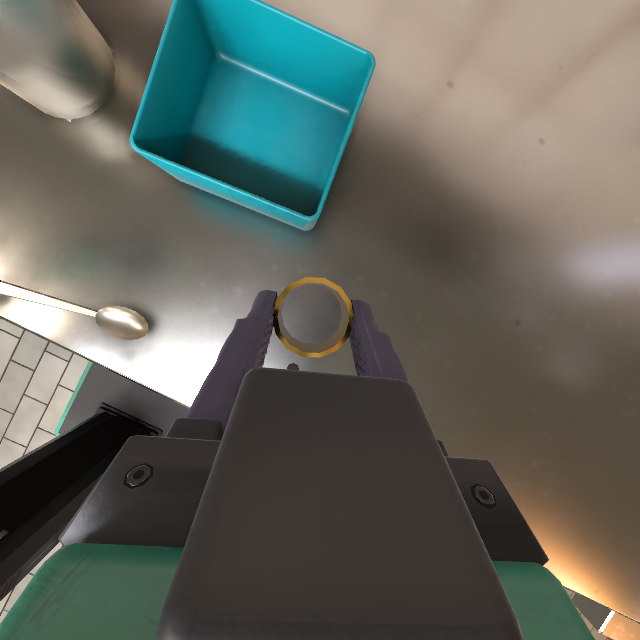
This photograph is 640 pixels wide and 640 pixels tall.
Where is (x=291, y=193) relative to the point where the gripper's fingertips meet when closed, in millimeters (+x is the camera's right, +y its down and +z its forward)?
(-20, -99, 66)

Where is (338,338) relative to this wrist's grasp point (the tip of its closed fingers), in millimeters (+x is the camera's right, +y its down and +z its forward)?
(15, 18, -13)

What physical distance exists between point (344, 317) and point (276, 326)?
1.64 inches

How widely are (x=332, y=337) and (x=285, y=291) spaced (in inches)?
1.73

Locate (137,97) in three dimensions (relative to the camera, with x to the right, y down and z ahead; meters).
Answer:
(-0.147, -0.179, 0.225)

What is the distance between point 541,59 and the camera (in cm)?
23.9

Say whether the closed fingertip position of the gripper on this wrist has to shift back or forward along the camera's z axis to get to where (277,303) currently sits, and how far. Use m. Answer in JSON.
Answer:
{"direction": "back", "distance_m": 0.022}

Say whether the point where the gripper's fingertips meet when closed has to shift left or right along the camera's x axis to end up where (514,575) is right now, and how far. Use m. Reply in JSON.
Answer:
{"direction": "right", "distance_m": 0.035}

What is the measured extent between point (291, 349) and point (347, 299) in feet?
0.132

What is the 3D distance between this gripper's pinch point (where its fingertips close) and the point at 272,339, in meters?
0.092

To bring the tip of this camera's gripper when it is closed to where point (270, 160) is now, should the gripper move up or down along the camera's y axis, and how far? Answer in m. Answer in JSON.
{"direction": "up", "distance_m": 0.125}

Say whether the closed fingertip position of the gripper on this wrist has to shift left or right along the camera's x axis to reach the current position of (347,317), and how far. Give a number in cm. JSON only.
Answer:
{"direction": "right", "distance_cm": 1.9}

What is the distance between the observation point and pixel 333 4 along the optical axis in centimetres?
22.7

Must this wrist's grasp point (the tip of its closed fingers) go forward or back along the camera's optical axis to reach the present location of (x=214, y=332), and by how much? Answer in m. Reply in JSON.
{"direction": "forward", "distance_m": 0.076}

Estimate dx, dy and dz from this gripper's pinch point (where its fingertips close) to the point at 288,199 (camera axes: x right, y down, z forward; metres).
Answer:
(-0.022, -0.094, 0.067)

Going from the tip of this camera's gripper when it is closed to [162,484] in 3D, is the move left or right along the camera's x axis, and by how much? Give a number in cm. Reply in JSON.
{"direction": "left", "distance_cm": 2.5}

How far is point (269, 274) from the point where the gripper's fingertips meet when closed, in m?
0.090

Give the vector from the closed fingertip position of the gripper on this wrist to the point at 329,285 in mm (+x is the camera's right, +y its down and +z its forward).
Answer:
(9, -11, -22)

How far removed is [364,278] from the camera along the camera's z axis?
0.812 ft

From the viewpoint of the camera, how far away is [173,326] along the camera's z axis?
0.795ft
